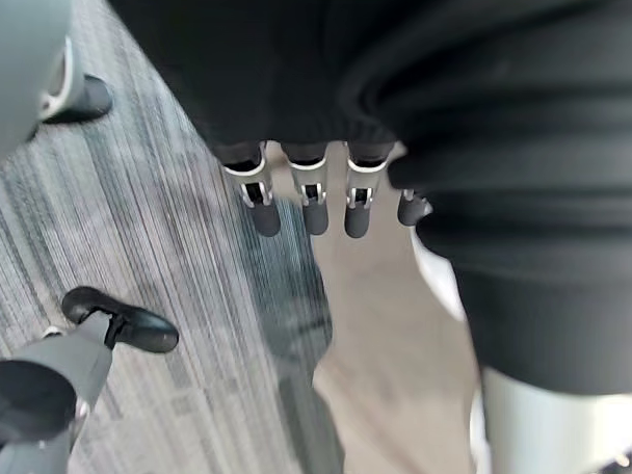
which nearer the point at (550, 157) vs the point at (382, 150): the point at (550, 157)
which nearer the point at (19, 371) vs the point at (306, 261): the point at (19, 371)
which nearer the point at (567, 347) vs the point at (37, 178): the point at (567, 347)
